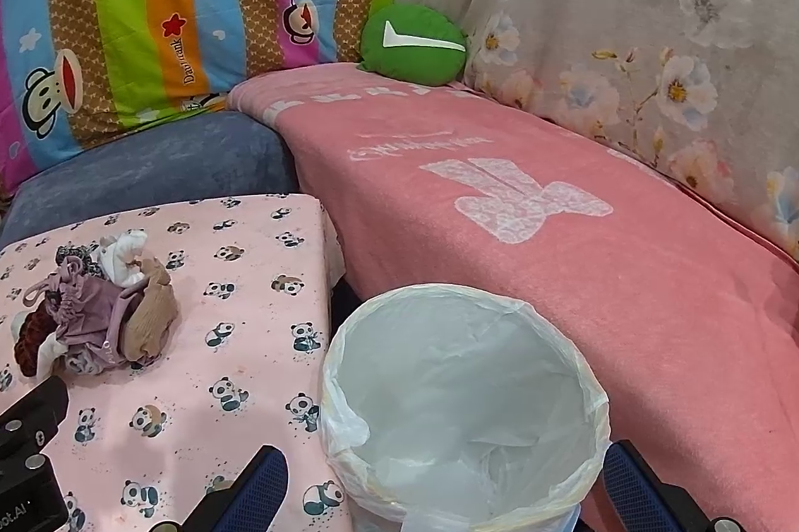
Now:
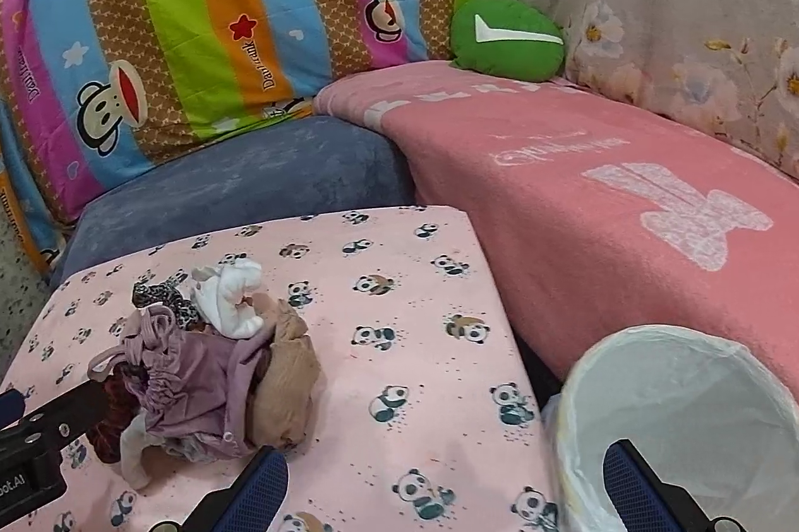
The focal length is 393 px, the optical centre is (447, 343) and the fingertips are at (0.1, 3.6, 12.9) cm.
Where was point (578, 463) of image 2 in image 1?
[335, 374]
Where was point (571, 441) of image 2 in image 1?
[334, 360]
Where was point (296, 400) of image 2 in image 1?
[154, 325]
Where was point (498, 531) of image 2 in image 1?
[274, 421]
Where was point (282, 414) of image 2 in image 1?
[142, 332]
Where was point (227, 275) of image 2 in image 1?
[121, 240]
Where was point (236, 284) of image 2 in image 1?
[127, 247]
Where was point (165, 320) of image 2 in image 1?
[76, 265]
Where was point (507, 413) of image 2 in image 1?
[299, 342]
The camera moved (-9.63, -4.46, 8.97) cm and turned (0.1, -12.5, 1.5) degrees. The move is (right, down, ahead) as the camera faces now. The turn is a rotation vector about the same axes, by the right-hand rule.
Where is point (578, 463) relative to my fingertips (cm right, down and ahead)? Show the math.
Match in image 1: (335, 374)
Lens distortion: too large to triangulate
Depth ~ 21.3 cm
Right of the camera ~ 7.7 cm
Down from the camera ~ 7.0 cm
Offset = (right, down, depth) - fingertips = (7.7, 7.0, 21.3) - (0.1, 3.6, 12.9) = (7.6, 3.4, 8.4) cm
Between the fingers? no
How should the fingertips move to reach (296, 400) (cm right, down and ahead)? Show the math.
Match in image 1: (154, 325)
Lens distortion: too large to triangulate
Depth ~ 22.9 cm
Right of the camera ~ -9.4 cm
Down from the camera ~ 3.6 cm
Offset = (right, down, depth) - fingertips = (-9.4, 3.6, 22.9) - (0.1, 3.6, 12.9) = (-9.5, 0.0, 10.0) cm
Between the fingers? no
